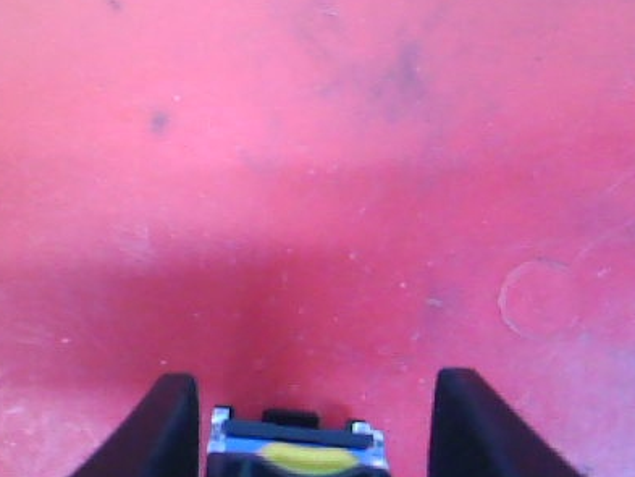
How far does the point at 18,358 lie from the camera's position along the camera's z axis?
162 mm

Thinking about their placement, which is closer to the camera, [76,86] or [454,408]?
[454,408]

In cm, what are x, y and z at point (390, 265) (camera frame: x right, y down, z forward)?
(1.5, 0.6, 16.3)

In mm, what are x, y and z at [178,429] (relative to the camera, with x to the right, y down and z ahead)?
(-19, 26, 110)

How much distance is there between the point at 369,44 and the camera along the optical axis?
163mm

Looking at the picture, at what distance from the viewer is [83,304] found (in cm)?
16.2

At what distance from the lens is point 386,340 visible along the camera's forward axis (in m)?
0.164

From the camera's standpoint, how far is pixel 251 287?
0.532ft

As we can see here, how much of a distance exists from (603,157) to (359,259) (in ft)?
0.180

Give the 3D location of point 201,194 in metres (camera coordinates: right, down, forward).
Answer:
(-0.023, -0.009, 0.162)

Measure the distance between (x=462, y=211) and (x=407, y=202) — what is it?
0.038ft

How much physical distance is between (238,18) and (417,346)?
7.6 centimetres

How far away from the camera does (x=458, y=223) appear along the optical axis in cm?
16.4

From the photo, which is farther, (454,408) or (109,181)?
(109,181)

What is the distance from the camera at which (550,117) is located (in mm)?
165

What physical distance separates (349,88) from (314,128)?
1.1 centimetres

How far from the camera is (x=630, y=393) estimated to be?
16.6 cm

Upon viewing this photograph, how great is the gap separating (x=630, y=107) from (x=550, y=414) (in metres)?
0.066

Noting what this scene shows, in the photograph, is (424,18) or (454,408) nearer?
(454,408)

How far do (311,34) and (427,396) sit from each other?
0.254 feet

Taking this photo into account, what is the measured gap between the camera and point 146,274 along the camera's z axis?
162 mm
